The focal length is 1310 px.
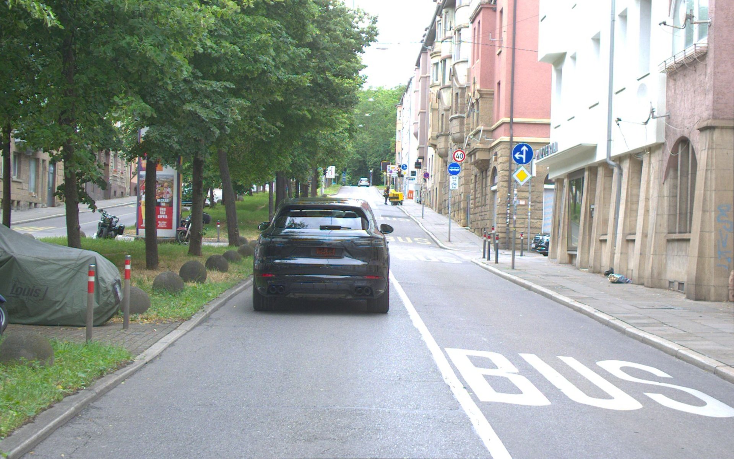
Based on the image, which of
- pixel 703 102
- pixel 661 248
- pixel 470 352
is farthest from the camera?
pixel 661 248

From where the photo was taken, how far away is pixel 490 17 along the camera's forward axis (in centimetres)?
6217

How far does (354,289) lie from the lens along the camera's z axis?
17.9 meters

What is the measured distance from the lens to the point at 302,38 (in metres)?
28.4

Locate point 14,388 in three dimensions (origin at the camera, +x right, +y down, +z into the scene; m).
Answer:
(-2.46, 1.14, 9.21)

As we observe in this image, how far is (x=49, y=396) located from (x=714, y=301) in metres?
16.4

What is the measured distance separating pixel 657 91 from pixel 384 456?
64.7ft

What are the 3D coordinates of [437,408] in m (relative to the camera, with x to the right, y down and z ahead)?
(0.56, 1.40, 10.06)

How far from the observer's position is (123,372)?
452 inches

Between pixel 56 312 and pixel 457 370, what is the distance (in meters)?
5.43

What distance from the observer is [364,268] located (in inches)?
702

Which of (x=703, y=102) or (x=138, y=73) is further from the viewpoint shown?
(x=703, y=102)

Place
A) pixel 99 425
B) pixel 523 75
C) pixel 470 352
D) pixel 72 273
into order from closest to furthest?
pixel 99 425 < pixel 470 352 < pixel 72 273 < pixel 523 75

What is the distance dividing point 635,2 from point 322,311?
1489 centimetres

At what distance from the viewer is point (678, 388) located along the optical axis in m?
12.5

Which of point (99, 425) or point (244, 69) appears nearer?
point (99, 425)

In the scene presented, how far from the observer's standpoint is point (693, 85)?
2575 centimetres

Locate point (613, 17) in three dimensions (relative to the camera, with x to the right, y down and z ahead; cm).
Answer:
(635, -525, 3338)

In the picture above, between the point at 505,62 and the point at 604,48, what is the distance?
26195 millimetres

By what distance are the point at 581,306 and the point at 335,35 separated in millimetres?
11817

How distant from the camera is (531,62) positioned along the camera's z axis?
56.2 metres

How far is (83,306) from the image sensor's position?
15649 mm

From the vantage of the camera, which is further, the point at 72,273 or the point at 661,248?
the point at 661,248
